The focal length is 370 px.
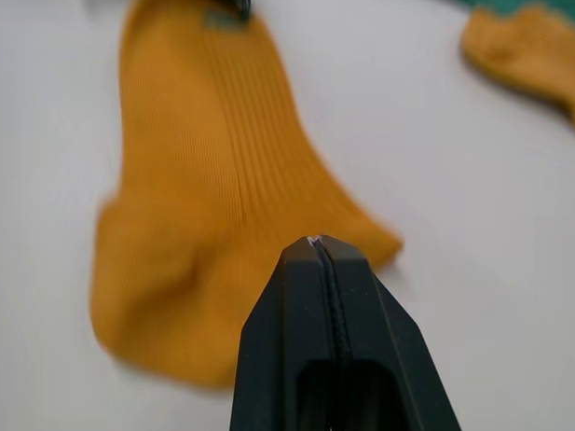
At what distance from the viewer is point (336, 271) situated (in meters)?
0.07

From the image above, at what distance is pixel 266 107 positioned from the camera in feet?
0.55

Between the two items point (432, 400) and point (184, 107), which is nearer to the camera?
point (432, 400)

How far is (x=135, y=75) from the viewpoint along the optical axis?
17.0cm

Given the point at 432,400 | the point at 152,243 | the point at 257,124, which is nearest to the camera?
the point at 432,400

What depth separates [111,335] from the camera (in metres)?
0.10

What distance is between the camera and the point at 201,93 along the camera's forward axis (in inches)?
6.67

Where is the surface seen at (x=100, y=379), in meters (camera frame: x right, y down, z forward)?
(-0.056, 0.048, 0.107)

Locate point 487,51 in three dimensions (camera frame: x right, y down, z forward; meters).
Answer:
(0.123, -0.100, 0.220)

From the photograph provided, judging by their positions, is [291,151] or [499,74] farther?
[499,74]

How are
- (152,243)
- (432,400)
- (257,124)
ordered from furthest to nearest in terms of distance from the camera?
(257,124) > (152,243) > (432,400)

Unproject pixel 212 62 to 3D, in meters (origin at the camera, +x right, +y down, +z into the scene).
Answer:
(-0.038, -0.077, 0.182)

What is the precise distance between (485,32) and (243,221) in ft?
0.69

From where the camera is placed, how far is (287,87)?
7.08 inches

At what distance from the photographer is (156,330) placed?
0.357 ft

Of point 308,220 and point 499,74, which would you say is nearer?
point 308,220

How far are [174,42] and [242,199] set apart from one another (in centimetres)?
10.2

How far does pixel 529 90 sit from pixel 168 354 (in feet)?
0.78

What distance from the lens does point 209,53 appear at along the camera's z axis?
185 millimetres

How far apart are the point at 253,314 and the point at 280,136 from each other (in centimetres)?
10.8

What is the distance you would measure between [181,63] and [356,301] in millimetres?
159

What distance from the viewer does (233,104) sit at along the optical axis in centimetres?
16.8

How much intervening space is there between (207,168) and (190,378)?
0.257ft
